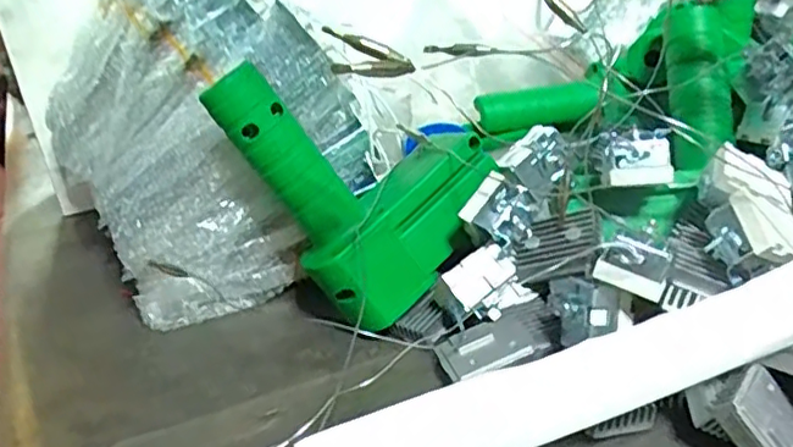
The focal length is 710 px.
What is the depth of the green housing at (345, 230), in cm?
39.6
